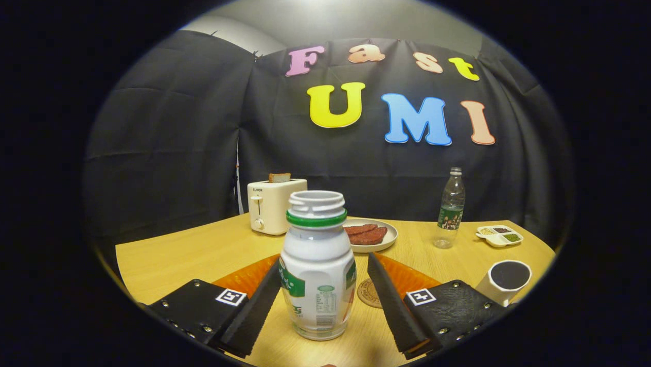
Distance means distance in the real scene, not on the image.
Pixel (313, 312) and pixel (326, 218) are 9.2 cm apart.
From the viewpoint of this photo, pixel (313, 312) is 9.4 cm away.
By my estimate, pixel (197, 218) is 66.8 cm from the camera.
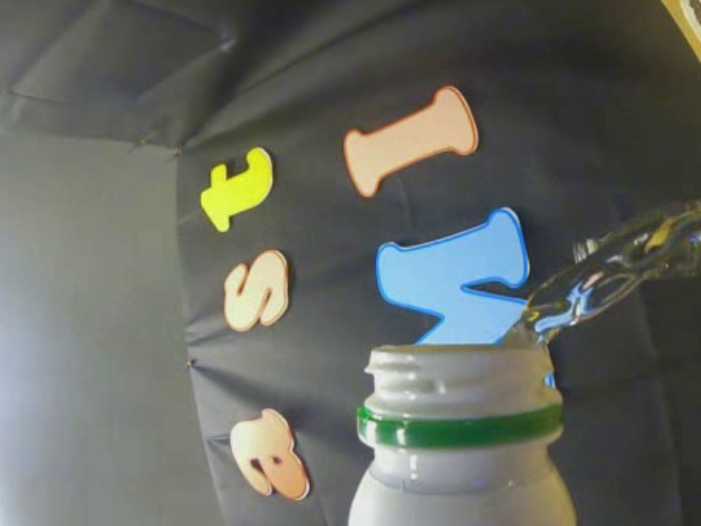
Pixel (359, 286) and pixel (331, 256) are 10.2 cm apart.
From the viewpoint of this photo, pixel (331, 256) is 99.5 cm away.
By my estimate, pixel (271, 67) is 103.5 cm from the camera.
